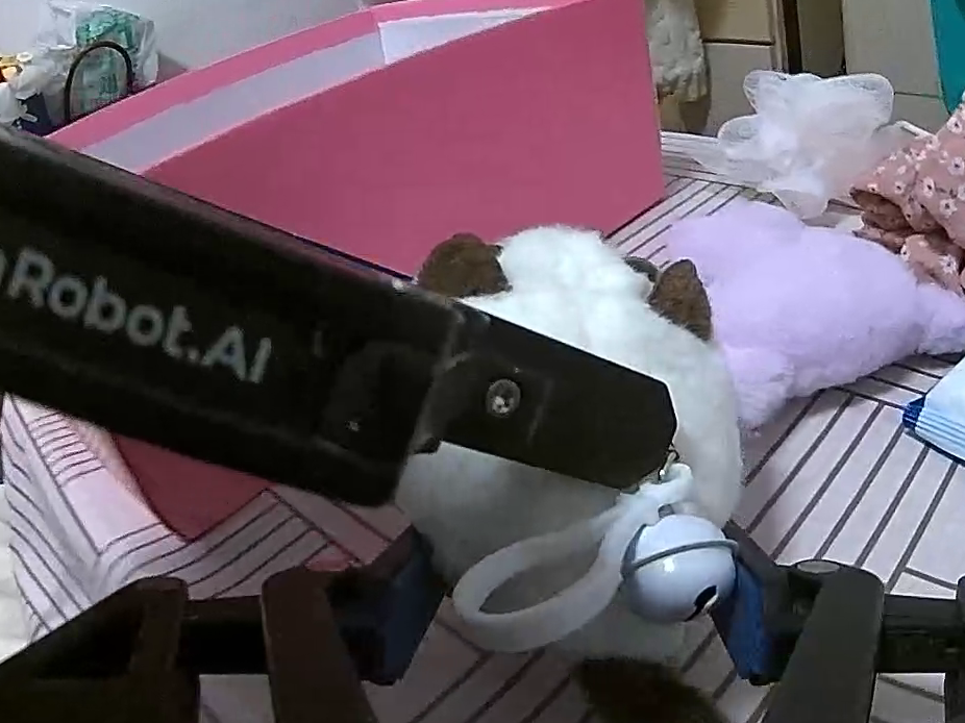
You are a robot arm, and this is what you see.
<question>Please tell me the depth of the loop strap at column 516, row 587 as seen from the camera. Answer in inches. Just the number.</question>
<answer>4.7</answer>
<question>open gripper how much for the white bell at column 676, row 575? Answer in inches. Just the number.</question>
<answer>0.7</answer>
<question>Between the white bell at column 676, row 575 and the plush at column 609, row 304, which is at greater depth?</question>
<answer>plush</answer>
